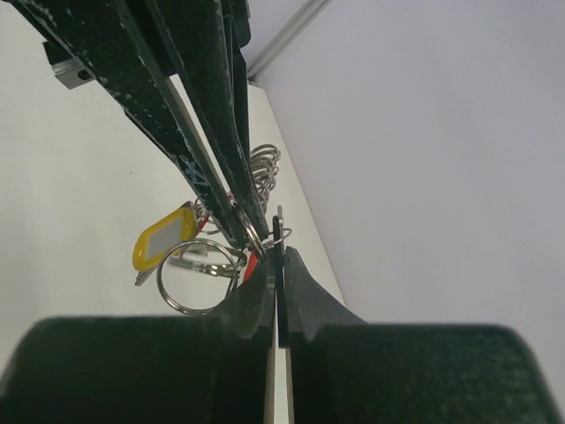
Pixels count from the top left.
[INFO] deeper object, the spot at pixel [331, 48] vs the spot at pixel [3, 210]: spot at pixel [331, 48]
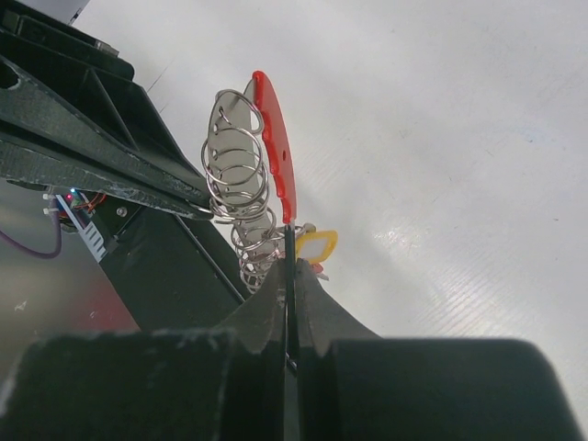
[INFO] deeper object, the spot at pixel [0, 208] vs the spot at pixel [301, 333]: spot at pixel [0, 208]
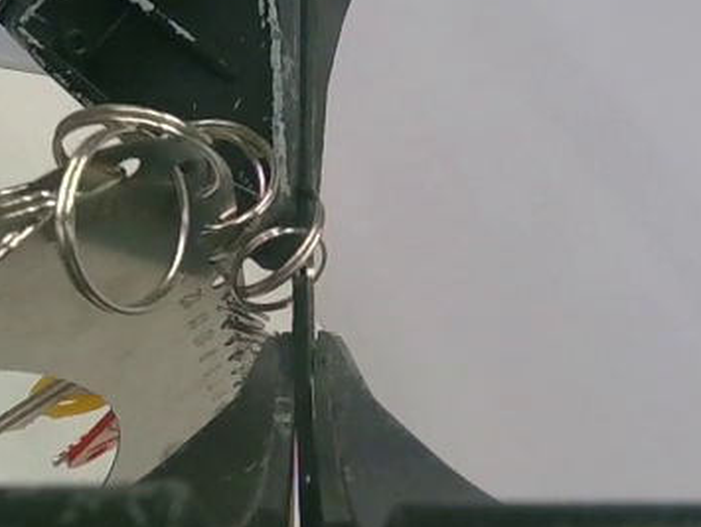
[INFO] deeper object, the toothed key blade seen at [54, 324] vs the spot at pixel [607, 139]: spot at pixel [607, 139]
